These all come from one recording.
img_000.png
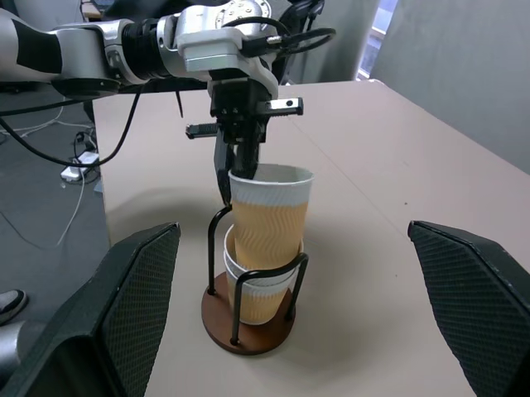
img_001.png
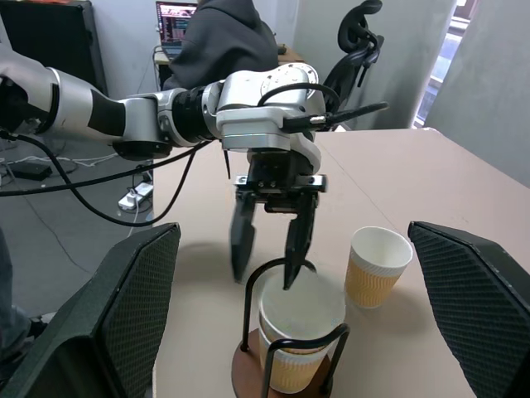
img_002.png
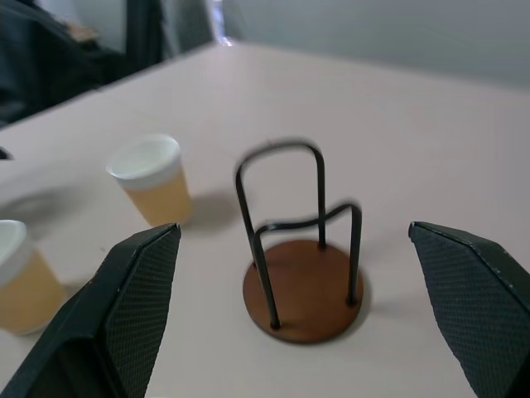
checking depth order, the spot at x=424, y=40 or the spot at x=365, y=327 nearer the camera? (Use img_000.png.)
spot at x=365, y=327
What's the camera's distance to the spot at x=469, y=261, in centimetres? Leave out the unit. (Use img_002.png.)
7.5
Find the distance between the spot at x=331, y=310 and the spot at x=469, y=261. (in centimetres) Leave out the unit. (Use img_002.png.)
19.8
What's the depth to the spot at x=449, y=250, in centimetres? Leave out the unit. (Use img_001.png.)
8.2
